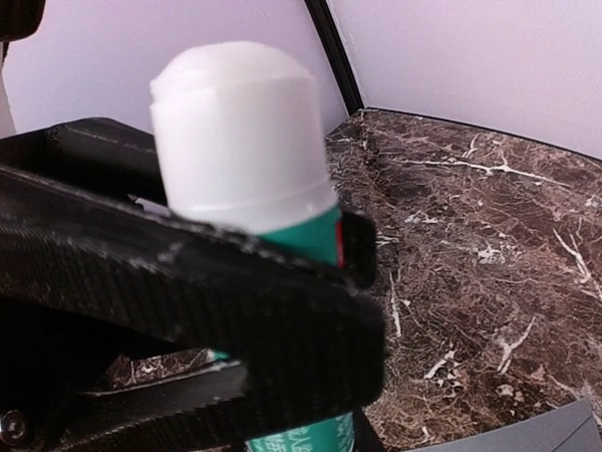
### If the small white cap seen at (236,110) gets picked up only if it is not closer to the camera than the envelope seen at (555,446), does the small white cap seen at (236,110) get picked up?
no

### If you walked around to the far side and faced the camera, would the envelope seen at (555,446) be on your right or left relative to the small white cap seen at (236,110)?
left

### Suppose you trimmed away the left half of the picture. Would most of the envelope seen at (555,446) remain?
yes

